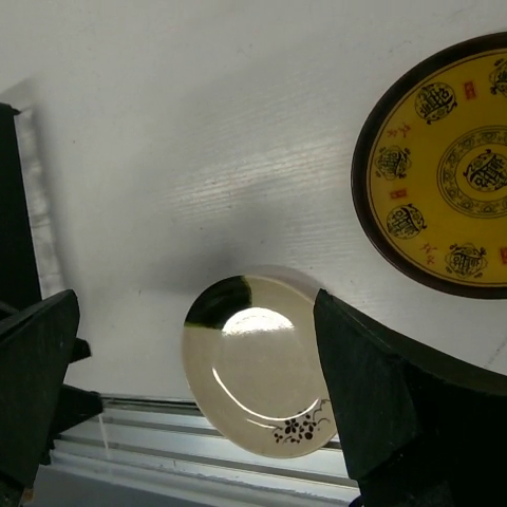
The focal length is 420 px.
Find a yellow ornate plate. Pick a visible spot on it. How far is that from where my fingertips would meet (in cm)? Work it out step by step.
Where the fingertips would meet: pixel (194, 303), depth: about 14.9 cm
Yellow ornate plate: pixel (446, 169), depth: about 26.0 cm
Ahead = object depth - fingertip depth = 26.0 - 14.9 = 11.1 cm
Right of the fingertips: about 15.5 cm
Down from the fingertips: about -7.0 cm
Straight-line distance = sqrt(ahead^2 + right^2 + down^2) = sqrt(11.1^2 + 15.5^2 + (-7.0)^2) = 20.3 cm
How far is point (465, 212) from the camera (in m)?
0.257
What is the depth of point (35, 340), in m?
0.115
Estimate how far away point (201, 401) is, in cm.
37.6
